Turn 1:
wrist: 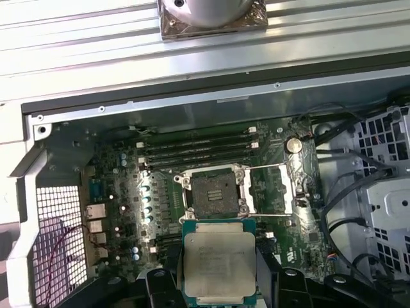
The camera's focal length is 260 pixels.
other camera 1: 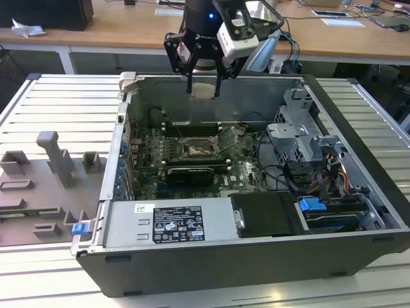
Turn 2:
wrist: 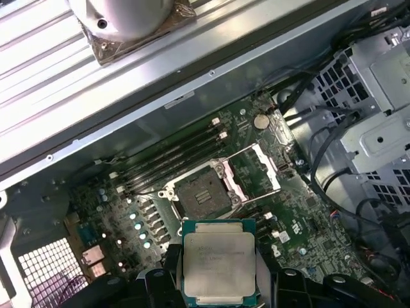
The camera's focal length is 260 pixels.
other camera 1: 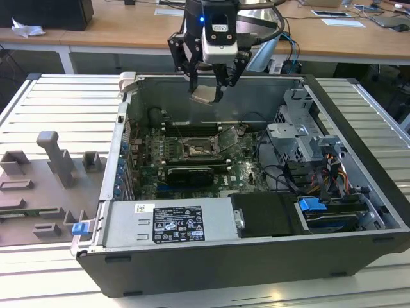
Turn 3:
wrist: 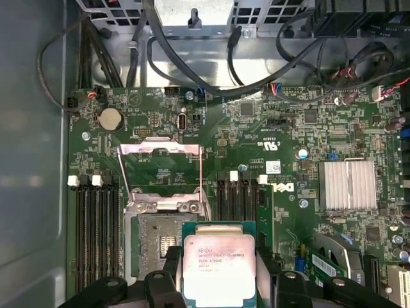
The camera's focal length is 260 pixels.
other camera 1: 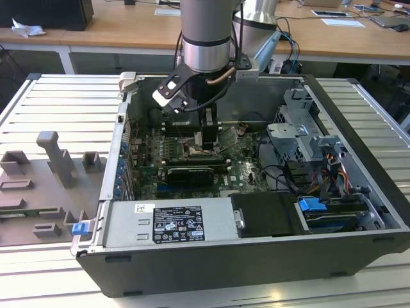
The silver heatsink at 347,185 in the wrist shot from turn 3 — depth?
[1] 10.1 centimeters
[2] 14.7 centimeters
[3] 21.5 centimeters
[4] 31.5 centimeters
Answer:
3
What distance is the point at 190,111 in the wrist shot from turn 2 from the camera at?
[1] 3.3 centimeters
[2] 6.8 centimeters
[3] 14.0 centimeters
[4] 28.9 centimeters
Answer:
4
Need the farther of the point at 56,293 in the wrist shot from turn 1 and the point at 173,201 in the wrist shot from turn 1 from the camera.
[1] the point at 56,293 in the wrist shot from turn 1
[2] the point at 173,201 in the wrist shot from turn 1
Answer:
2
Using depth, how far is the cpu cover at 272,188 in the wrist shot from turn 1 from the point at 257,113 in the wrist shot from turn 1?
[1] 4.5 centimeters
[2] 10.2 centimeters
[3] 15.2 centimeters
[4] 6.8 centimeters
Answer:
2
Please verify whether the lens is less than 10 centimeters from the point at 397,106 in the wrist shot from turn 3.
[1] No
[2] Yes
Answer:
1
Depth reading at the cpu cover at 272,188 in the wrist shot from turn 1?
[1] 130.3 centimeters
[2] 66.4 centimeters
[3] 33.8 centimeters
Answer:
3
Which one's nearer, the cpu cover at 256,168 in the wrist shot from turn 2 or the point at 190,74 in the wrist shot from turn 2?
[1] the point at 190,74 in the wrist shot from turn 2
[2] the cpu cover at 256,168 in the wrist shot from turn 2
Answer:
1
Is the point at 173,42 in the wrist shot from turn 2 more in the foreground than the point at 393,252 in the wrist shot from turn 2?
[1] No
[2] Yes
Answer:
1
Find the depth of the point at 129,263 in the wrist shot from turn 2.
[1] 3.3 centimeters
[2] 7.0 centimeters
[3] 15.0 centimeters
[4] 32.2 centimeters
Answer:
4
